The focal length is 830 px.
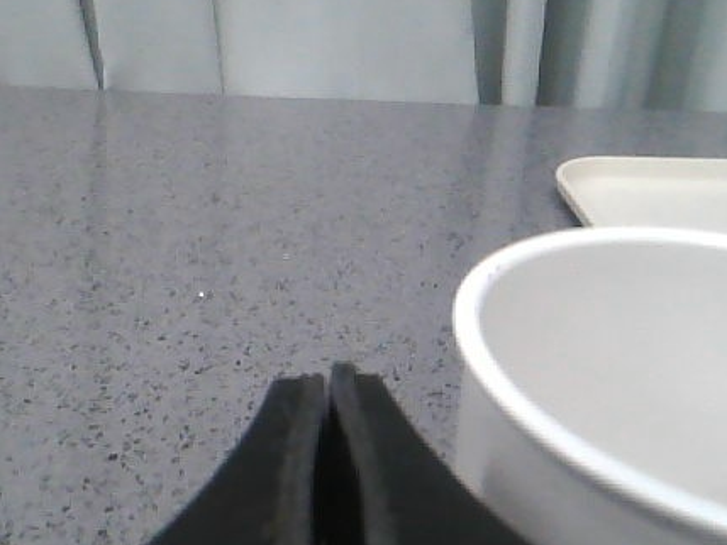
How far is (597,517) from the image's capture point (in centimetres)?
11.1

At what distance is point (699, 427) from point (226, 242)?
0.227 meters

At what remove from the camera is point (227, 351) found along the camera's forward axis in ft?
0.938

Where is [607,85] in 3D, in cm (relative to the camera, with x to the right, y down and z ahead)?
(17.5, -13.5, 60.5)

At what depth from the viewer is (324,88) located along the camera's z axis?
0.590 metres

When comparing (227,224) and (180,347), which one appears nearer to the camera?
(180,347)

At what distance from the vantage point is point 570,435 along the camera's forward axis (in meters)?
0.113

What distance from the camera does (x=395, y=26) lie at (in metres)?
0.571

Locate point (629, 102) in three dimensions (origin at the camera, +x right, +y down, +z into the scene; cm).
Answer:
(19.7, -12.6, 62.4)

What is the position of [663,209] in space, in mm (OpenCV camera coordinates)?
(150, -32, 425)

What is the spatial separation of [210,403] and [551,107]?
16.50 inches

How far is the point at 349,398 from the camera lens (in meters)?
0.109

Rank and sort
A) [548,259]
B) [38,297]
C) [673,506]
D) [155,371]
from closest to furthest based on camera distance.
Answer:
[673,506], [548,259], [155,371], [38,297]

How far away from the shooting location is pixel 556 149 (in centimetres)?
51.0

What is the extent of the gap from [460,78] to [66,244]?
0.332 metres

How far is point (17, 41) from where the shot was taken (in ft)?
1.856

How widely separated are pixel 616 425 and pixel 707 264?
41 millimetres

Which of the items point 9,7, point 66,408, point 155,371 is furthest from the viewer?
point 9,7

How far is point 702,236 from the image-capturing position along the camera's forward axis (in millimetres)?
177

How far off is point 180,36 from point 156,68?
29 mm

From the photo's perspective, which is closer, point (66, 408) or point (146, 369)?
point (66, 408)

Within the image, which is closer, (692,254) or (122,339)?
(692,254)

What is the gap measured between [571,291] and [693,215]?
273 mm
